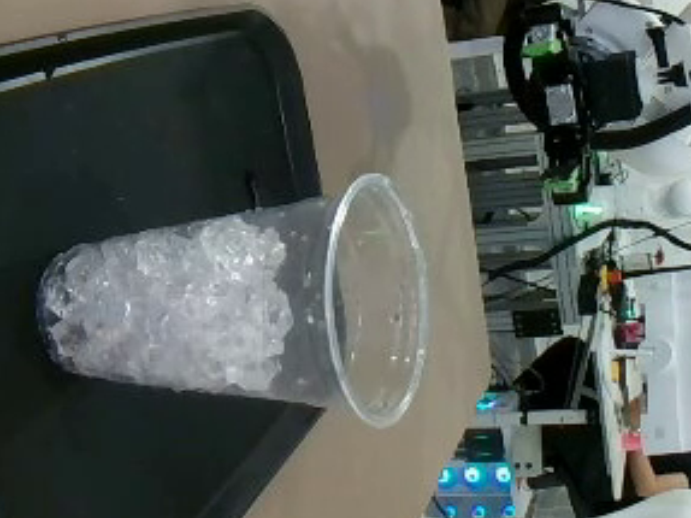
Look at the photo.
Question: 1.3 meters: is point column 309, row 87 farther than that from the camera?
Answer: nope

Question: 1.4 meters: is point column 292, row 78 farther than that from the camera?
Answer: nope

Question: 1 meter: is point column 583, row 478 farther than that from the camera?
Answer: yep

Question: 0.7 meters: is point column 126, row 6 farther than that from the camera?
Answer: nope

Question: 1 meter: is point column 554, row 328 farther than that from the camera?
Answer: yep

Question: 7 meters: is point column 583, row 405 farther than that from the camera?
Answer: nope

